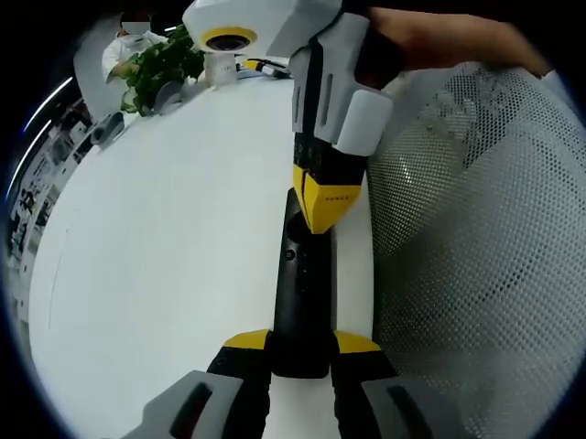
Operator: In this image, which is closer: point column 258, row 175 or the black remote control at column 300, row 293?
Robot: the black remote control at column 300, row 293
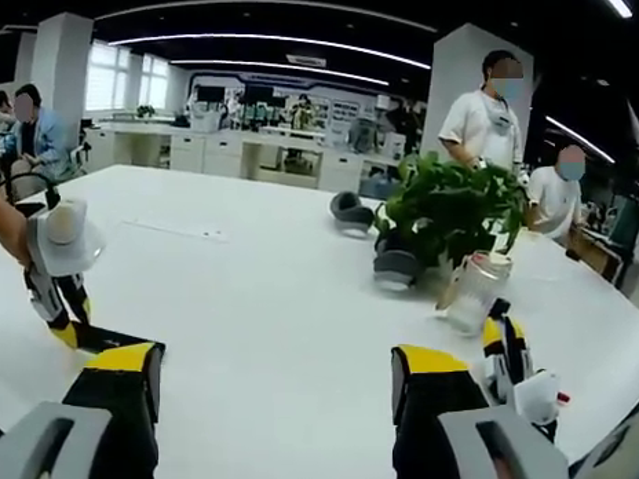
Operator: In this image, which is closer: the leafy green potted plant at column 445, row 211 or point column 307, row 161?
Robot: the leafy green potted plant at column 445, row 211
